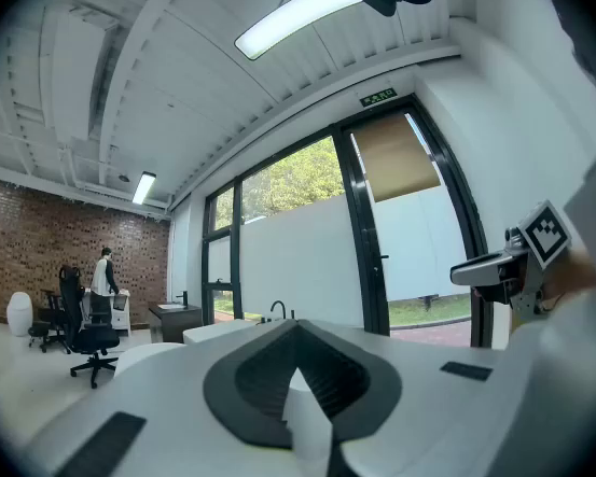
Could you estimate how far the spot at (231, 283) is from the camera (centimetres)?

Approx. 237.2 centimetres

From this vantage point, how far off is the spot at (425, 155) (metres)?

Approx. 1.264 metres

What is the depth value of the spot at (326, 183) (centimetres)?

Approx. 183.0 centimetres

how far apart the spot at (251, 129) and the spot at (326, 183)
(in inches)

Approx. 52.7 inches

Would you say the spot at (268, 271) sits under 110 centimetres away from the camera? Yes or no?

No

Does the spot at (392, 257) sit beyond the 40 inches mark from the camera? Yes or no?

Yes

